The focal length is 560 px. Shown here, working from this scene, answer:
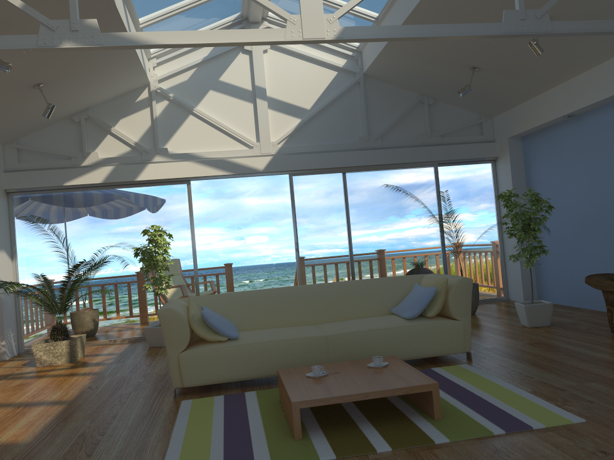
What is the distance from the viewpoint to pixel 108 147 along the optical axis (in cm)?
703

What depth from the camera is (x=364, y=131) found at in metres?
7.49

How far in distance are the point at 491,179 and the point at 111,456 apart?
636 cm

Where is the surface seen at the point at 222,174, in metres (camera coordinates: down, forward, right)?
(-0.71, 7.13, -1.08)

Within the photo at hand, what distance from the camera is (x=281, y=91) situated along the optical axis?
7.38 meters

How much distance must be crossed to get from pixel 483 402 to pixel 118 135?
5.58 metres

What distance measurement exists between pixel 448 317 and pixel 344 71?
4179 mm

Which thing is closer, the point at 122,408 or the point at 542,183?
the point at 122,408

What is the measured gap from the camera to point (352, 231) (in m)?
7.42

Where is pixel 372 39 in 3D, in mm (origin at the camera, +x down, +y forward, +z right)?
(-1168, 3408, 404)

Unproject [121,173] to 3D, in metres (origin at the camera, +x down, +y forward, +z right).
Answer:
(-0.71, 6.95, -2.31)

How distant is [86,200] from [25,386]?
9.06 feet

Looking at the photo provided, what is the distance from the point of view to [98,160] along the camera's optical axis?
22.8ft

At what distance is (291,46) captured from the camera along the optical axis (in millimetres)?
7428

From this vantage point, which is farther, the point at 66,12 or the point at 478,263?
the point at 478,263

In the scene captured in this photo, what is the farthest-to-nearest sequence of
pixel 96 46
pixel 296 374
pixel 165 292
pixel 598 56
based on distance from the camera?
1. pixel 165 292
2. pixel 598 56
3. pixel 296 374
4. pixel 96 46

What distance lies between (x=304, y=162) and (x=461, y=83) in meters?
2.21

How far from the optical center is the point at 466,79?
674 cm

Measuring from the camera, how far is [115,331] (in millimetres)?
6980

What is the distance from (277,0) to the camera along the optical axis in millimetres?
6839

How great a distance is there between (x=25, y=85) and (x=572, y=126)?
5904 mm

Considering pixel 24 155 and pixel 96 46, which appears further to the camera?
pixel 24 155

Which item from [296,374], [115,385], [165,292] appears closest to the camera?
[296,374]
